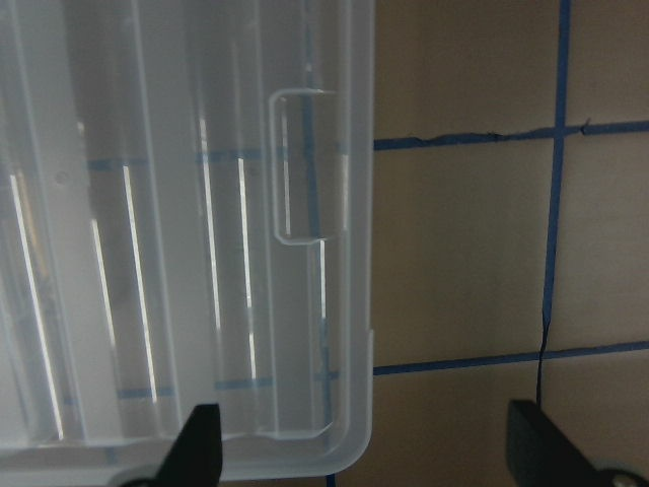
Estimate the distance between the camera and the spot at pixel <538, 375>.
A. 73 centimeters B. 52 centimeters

B

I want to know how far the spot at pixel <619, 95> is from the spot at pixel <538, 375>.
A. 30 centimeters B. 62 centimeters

A

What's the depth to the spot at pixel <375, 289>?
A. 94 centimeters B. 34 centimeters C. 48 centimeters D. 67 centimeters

C

